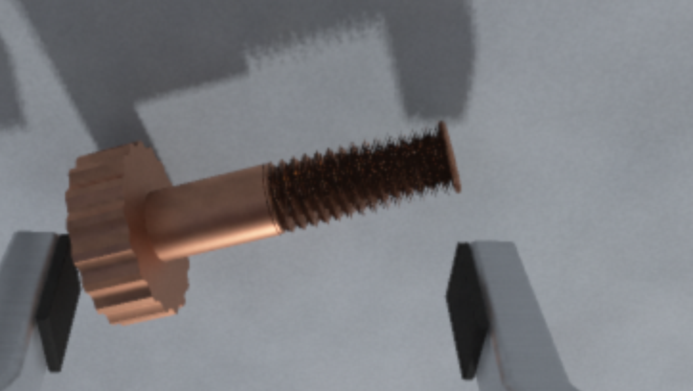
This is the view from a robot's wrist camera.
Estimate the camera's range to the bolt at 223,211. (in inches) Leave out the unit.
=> 5.0
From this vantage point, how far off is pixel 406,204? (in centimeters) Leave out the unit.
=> 15.4
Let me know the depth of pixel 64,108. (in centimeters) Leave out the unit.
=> 13.4
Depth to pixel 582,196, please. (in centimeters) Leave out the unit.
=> 15.6
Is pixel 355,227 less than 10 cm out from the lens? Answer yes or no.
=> No
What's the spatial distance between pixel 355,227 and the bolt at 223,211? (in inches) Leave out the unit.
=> 1.4
